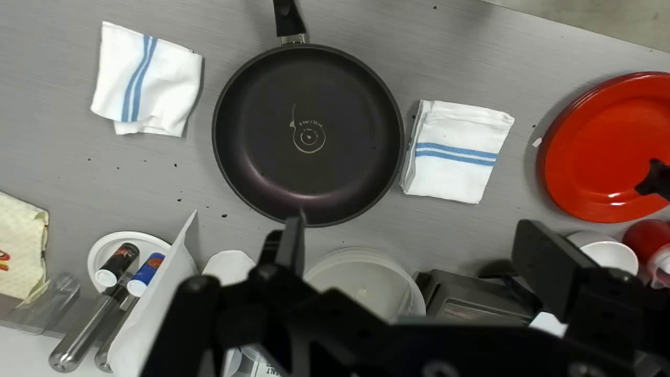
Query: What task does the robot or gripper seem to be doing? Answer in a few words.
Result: Handling or arranging kitchen items
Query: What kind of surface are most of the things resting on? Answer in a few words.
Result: A flat grey tabletop
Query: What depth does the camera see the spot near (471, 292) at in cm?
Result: 69.1
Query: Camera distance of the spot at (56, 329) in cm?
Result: 82.0
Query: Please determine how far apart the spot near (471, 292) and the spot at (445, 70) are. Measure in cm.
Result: 39.0
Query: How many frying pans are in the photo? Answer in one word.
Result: One
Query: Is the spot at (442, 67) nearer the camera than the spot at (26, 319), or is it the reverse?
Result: spot at (442, 67)
